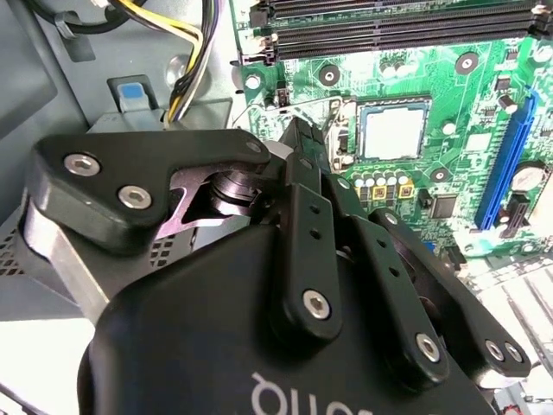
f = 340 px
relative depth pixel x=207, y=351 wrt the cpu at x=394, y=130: -0.151 m
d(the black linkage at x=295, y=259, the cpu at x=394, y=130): 0.160 m
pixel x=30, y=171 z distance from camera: 0.069 m
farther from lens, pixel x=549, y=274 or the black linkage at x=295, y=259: Pixel x=549, y=274
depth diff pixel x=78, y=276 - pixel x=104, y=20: -0.116 m
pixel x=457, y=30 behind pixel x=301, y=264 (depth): 0.096 m
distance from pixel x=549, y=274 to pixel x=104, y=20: 0.358 m
